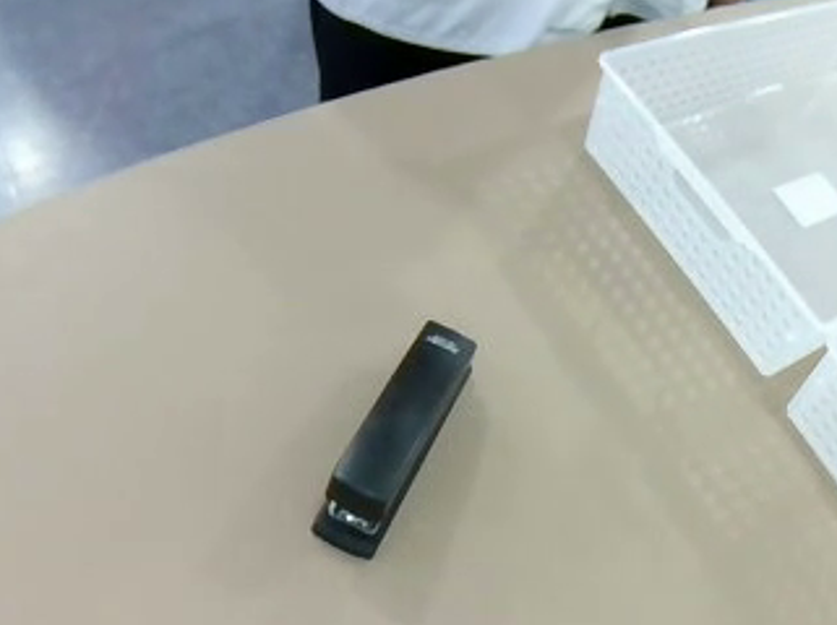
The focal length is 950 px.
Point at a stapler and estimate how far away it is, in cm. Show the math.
Location: (400, 436)
Opposite edges: (337, 545), (452, 329)
Size in pixels = √((452 - 337)² + (545 - 329)²) = 245 px
Actual size ≈ 11.9 cm
Depth = focal length × actual size / size in pixels = 950 × 11.9 / 245 = 46.1 cm
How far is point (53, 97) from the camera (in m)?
1.615
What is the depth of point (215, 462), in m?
0.448
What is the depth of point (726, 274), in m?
0.529
